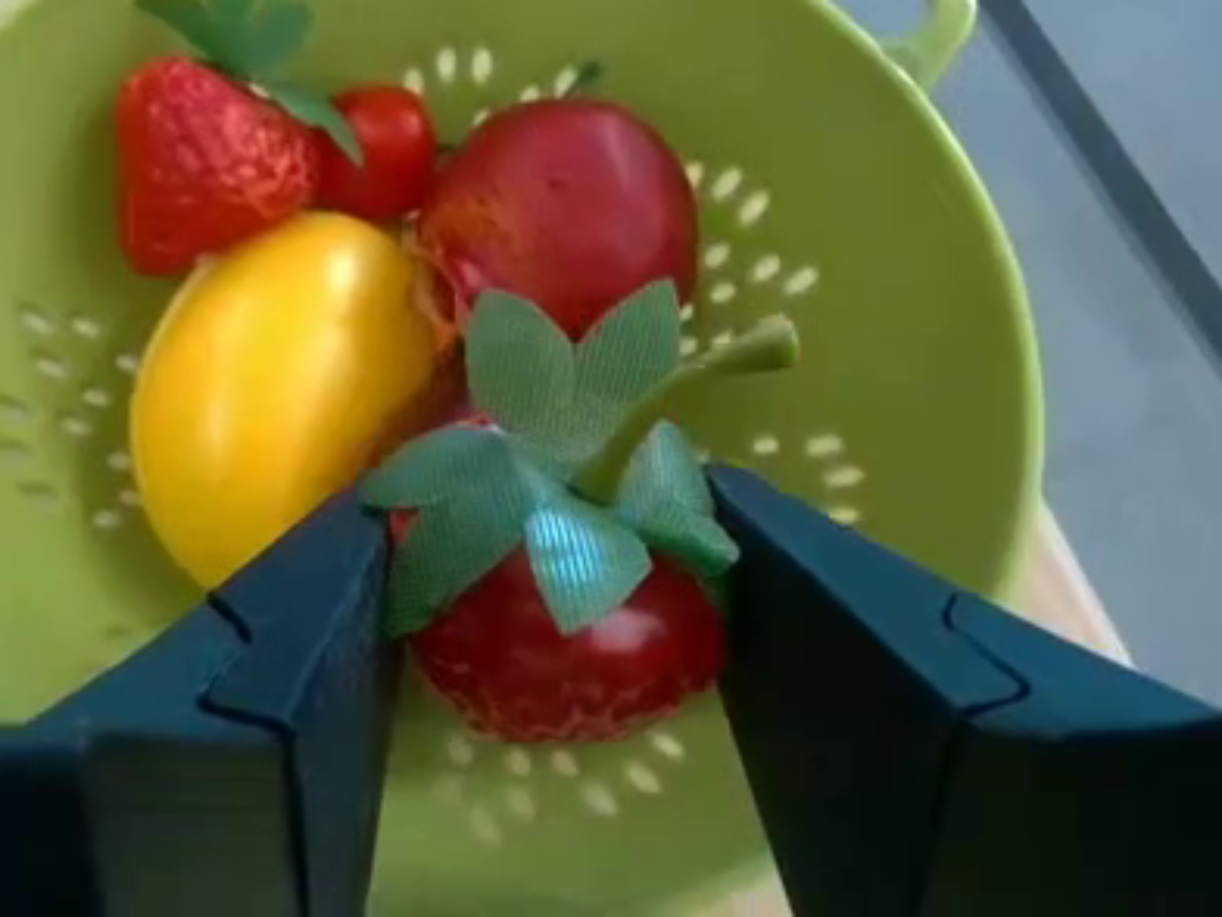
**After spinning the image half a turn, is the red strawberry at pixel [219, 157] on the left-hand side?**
no

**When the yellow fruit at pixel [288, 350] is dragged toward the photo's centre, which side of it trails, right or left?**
left

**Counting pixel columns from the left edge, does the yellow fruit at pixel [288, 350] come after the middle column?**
no

